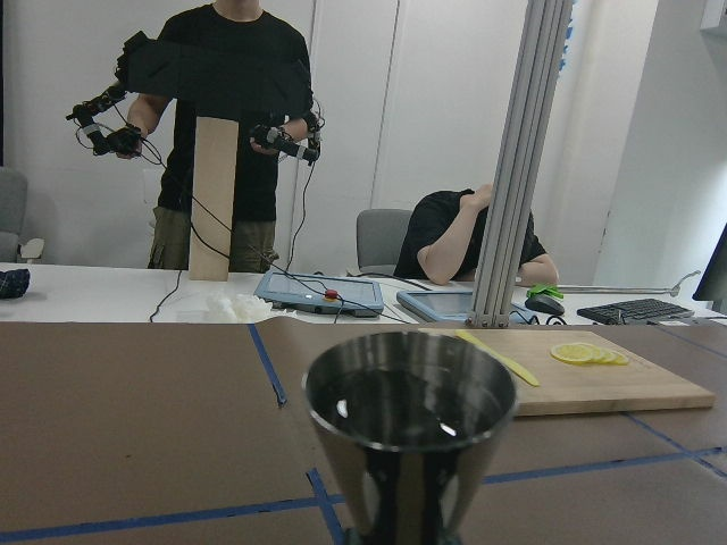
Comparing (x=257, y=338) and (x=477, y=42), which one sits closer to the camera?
(x=257, y=338)

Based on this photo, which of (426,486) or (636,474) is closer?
(426,486)

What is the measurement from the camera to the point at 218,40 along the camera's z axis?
158.6 centimetres

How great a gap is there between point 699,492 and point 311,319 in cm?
78.9

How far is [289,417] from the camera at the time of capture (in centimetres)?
52.9

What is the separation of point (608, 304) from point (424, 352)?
154.3cm

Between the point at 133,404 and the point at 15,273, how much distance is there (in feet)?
2.286

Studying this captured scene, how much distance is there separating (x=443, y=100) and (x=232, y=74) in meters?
1.802

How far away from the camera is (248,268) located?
1.742 meters

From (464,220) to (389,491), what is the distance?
4.839ft

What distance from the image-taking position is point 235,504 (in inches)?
15.49

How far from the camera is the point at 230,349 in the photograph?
2.214 feet

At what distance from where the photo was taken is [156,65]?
1.173 meters

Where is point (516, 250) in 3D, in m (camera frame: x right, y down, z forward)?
(0.249, -0.041, 0.863)

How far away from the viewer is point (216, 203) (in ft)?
4.250

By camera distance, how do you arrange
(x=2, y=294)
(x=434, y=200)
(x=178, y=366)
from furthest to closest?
1. (x=434, y=200)
2. (x=2, y=294)
3. (x=178, y=366)

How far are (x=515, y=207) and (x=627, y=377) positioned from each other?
0.990 ft

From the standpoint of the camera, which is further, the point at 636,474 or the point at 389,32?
the point at 389,32

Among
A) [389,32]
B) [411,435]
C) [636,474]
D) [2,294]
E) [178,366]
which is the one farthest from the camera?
[389,32]

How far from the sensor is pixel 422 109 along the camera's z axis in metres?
2.779

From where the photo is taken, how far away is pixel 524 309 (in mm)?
1316

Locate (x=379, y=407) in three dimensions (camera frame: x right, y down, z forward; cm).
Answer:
(0.6, 5.0, 20.2)

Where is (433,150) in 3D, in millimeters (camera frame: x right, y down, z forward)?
(376, -679, 2866)
